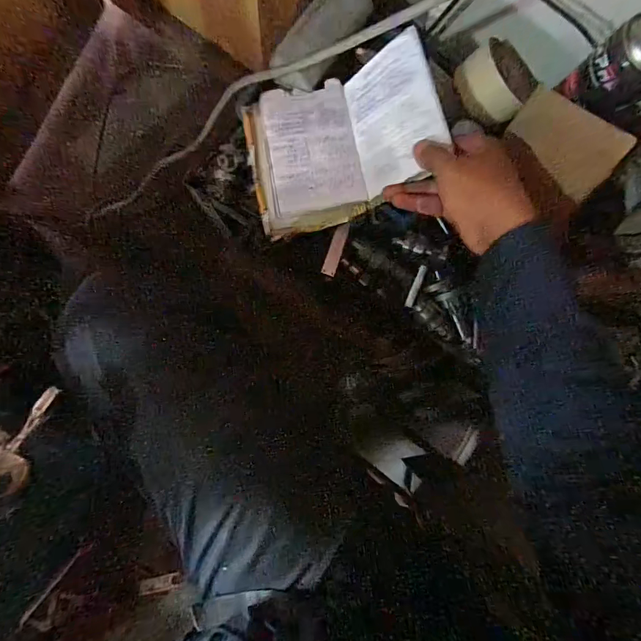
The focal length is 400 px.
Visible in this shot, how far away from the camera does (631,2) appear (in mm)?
396

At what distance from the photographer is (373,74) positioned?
1.483 ft

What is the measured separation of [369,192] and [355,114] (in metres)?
0.101

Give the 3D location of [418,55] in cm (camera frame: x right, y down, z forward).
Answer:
(10.1, -27.5, 41.7)

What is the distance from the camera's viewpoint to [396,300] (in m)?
0.523

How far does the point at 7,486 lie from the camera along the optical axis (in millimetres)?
283

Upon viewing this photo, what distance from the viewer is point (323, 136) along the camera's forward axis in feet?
1.515

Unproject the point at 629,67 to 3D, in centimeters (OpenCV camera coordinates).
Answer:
(28.7, -23.5, 37.4)

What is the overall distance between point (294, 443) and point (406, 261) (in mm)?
267

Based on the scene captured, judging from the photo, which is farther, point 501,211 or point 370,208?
point 370,208

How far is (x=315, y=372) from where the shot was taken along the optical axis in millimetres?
518

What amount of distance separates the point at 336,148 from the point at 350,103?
61 mm

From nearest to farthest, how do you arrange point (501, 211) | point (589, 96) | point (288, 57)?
point (501, 211)
point (589, 96)
point (288, 57)

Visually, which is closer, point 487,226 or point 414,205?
point 487,226

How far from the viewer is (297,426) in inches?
19.92

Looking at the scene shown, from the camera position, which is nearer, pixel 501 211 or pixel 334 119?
pixel 501 211

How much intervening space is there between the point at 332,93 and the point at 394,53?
3.14 inches

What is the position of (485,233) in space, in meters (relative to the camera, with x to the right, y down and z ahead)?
(0.142, -0.075, 0.347)

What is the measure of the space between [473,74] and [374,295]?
284 millimetres

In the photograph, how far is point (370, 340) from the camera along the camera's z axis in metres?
0.528

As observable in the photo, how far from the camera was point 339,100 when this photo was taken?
474mm

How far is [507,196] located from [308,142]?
234mm

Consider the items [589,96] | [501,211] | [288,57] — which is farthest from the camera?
[288,57]
